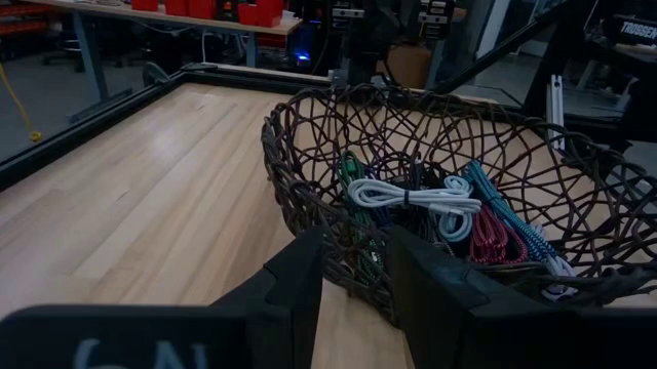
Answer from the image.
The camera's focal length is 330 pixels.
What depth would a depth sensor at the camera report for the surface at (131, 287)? About 25.1 cm from the camera.
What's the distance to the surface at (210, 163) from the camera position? It's 42.1 cm away.
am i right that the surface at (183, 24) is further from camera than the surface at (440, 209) yes
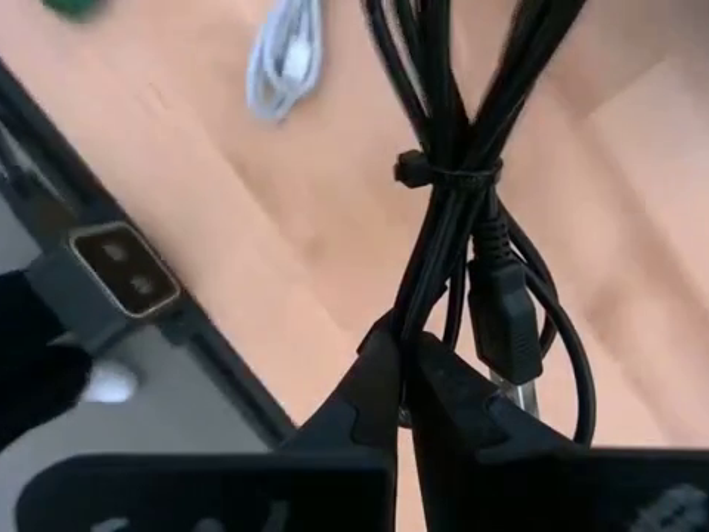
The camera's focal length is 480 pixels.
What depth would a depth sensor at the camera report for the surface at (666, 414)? About 23.8 cm from the camera.
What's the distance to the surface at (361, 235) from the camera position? It's 23.1 cm away.
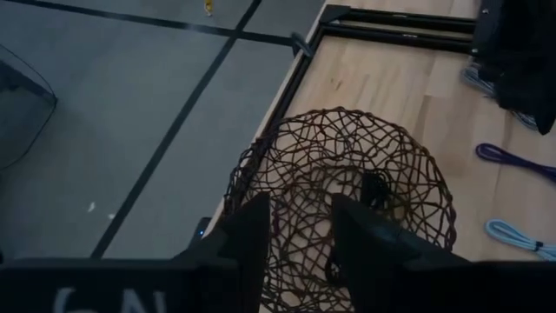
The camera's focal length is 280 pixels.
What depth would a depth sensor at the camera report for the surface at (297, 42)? About 64.0 cm from the camera.
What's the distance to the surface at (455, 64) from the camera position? It's 55.1 cm away.
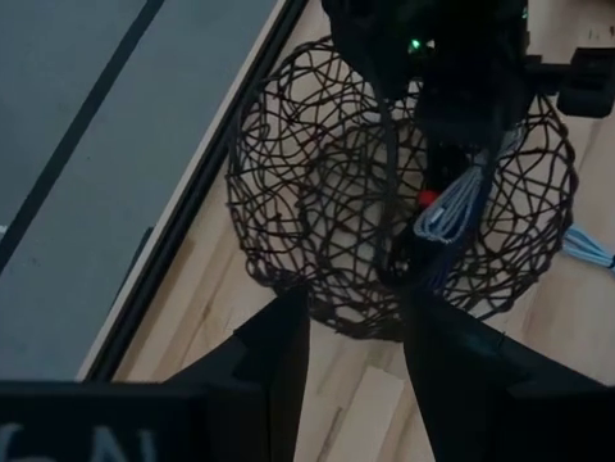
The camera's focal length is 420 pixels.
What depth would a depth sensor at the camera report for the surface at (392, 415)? About 41.4 cm from the camera.
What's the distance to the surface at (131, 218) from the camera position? It's 149.9 cm away.
